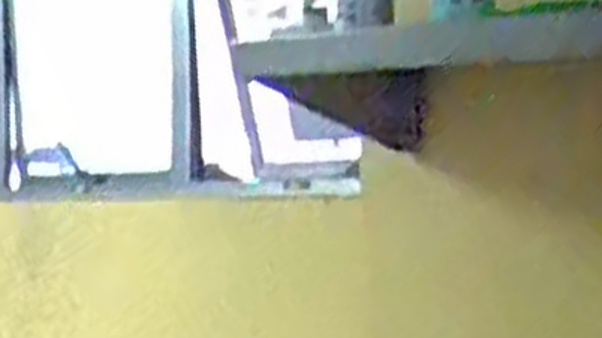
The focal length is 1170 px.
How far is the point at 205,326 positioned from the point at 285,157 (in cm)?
32.4

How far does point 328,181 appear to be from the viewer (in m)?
1.78

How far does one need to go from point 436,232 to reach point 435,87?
0.813 ft

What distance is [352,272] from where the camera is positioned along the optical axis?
1.73m

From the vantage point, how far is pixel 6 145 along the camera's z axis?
2.33 metres

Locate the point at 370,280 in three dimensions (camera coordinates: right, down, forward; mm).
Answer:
(101, 162, 1702)

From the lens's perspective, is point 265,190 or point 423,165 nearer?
point 423,165

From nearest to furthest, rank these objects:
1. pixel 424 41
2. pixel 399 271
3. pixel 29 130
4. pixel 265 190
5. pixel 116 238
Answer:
pixel 424 41 < pixel 399 271 < pixel 265 190 < pixel 116 238 < pixel 29 130

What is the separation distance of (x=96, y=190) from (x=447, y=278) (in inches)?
32.70

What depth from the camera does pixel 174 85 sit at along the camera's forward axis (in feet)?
6.61

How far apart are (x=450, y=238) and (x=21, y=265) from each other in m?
0.98

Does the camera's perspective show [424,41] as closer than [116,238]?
Yes

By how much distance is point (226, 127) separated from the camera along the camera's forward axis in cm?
245.9

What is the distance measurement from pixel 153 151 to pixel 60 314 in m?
0.36

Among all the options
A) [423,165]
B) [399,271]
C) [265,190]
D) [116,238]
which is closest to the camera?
[423,165]

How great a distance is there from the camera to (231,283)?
195.1 cm

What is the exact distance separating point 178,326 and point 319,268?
1.261ft

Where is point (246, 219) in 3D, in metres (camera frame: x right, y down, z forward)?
(-0.089, 0.081, 1.897)

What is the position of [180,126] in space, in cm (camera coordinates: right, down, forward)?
(-21.1, -7.5, 203.6)

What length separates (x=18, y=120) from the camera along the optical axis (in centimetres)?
229.5

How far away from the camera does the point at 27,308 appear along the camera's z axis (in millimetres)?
2189

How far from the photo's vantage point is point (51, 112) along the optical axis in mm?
2240

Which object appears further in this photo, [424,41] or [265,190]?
[265,190]
